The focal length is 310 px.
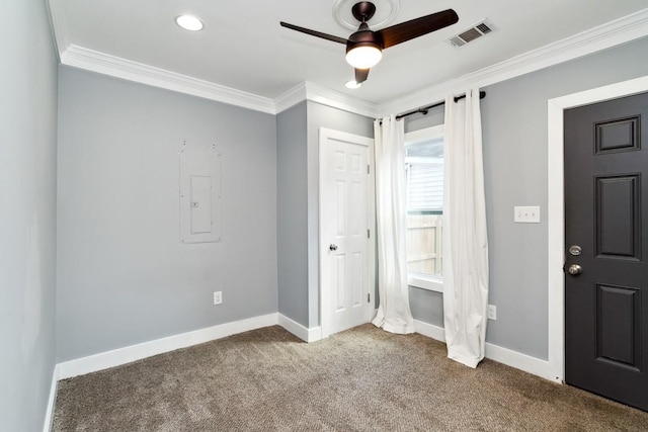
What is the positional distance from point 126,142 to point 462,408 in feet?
10.7

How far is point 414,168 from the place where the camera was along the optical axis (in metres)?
3.49

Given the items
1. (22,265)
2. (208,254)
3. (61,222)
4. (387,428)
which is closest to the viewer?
(22,265)

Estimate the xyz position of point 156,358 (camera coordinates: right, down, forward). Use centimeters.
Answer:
(-146, 125, 268)

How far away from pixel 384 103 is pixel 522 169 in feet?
5.43

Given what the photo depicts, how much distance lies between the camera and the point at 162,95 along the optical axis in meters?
2.80

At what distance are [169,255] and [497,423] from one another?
2.81 meters

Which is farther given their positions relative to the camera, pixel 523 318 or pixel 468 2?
pixel 523 318

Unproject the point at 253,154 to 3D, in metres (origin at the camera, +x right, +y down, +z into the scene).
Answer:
(-0.77, -0.68, 3.36)

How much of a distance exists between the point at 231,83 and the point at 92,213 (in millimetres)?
1684

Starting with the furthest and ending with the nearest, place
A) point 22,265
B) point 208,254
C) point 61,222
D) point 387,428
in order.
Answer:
point 208,254
point 61,222
point 387,428
point 22,265

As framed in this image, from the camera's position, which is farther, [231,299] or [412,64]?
[231,299]

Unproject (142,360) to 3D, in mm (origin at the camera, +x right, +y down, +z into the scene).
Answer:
(-1564, 1246, 2643)

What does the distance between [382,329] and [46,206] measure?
121 inches

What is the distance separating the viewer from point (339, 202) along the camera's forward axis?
3.32 metres

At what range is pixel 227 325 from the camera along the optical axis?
125 inches

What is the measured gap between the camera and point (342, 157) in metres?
3.36

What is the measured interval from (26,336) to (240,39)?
2146 mm

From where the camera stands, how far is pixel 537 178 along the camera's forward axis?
95.8 inches

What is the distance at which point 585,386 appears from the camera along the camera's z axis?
222 cm

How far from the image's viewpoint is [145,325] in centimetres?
271

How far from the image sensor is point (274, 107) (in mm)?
3488
